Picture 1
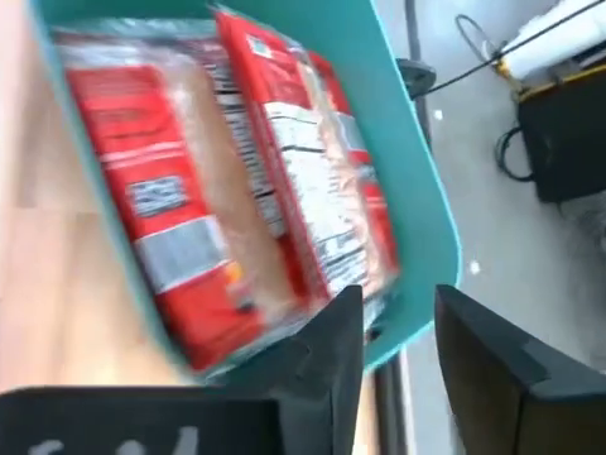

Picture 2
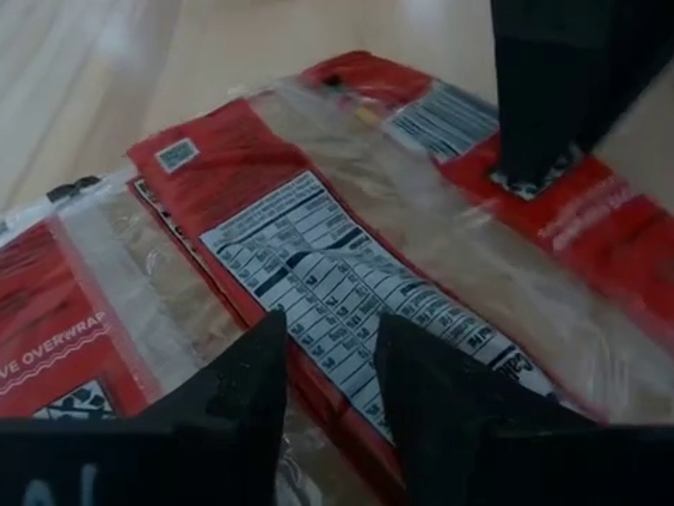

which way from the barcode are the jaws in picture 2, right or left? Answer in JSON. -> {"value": "right"}
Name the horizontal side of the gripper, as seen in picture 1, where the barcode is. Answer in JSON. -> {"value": "left"}
